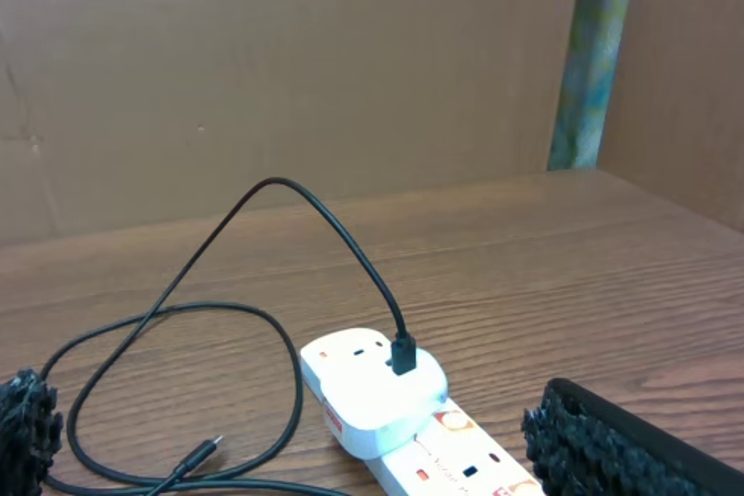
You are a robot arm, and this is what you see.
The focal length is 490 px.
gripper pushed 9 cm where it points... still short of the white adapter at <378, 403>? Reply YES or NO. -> YES
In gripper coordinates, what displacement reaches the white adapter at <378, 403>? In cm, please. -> 4 cm to the right; 12 cm down; 12 cm forward
